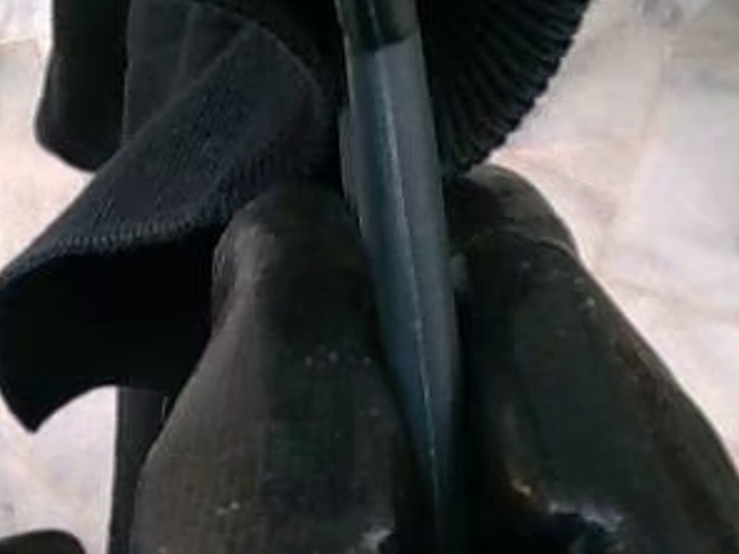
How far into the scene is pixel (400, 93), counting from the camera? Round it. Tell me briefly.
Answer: Depth: 0.07 metres.
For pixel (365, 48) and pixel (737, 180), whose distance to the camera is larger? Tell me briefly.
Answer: The more distant is pixel (737, 180).
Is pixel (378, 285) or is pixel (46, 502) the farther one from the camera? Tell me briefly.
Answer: That's pixel (46, 502).
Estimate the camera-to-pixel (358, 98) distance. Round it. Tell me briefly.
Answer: Close to 0.07 metres.
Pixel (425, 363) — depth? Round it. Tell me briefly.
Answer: Roughly 0.07 metres.
